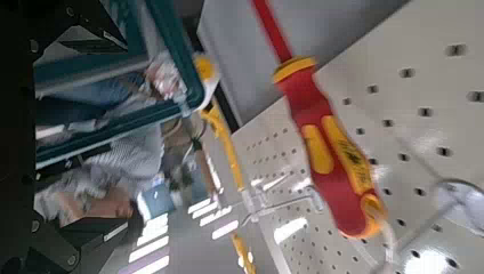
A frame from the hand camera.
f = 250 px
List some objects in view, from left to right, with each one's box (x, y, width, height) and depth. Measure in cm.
1. yellow pole: [200, 100, 45, 92], 31.0 cm
2. yellow pole: [232, 233, 24, 41], 43.5 cm
3. white perforated pegboard: [233, 0, 251, 274], 16.9 cm

